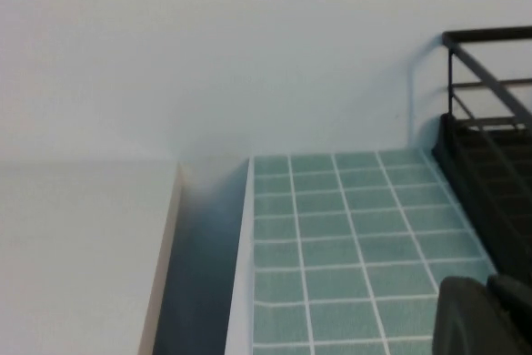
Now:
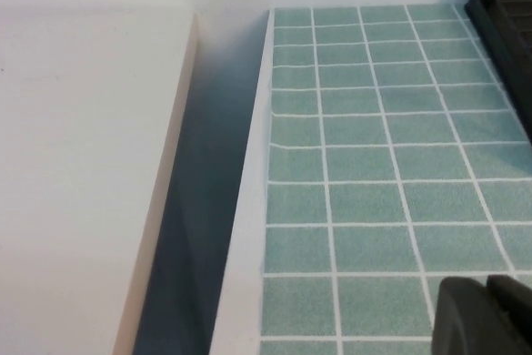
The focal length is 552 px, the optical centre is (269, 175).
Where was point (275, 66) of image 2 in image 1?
[256, 217]
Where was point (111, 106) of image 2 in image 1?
[95, 264]
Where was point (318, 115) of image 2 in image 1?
[300, 268]
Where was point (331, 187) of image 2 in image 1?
[316, 348]
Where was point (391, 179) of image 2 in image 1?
[376, 337]
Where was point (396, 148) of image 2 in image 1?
[378, 302]
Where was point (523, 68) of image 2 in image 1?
[491, 217]
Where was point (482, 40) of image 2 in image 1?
[450, 185]
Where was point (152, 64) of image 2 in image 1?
[137, 217]
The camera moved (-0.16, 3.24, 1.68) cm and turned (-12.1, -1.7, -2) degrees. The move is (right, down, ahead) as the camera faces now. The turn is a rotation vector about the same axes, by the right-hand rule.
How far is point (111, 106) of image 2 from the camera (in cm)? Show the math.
Same point in image 1: (95, 264)
Lens distortion: small
With the camera's turn undone = (95, 264) rotated by (12.1, 1.7, 2) degrees = (114, 141)
Parallax in y = 141 - 106 = 35 px
Pixels from centre = 141 - 175 = -34 px
Depth = (focal length * move down - pixels from centre * move ahead) / parallax = (552 * 3.24 - (-34) * 1.68) / 35 = (1788.48 - (-57.12)) / 35 = 1845.6 / 35 = 52.7 cm
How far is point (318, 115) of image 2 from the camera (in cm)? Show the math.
Same point in image 1: (300, 268)
Lens distortion: small
With the camera's turn undone = (300, 268) rotated by (12.1, 1.7, 2) degrees = (315, 152)
Parallax in y = 152 - 115 = 37 px
Pixels from centre = 152 - 175 = -23 px
Depth = (focal length * move down - pixels from centre * move ahead) / parallax = (552 * 3.24 - (-23) * 1.68) / 37 = (1788.48 - (-38.64)) / 37 = 1827.12 / 37 = 49.4 cm
